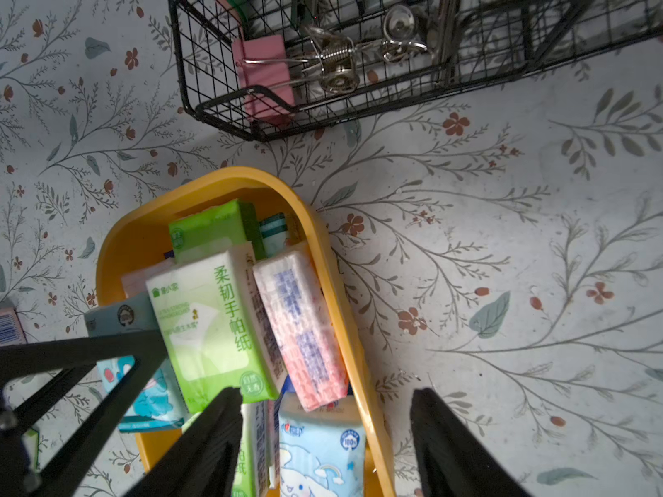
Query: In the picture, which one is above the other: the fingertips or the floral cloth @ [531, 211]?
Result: the floral cloth @ [531, 211]
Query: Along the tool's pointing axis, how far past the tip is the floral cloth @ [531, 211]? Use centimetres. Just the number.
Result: 10.6
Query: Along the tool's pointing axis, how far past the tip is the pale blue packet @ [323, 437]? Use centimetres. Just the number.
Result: 3.5
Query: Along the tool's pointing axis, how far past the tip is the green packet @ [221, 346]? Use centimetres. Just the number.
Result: 4.3
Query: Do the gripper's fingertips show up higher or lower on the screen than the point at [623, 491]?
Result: higher
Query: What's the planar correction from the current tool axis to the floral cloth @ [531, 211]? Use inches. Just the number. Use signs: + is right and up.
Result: [5.0, 1.0]
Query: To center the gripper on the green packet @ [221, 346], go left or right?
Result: left
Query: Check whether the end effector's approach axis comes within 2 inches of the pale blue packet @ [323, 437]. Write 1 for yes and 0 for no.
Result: 0
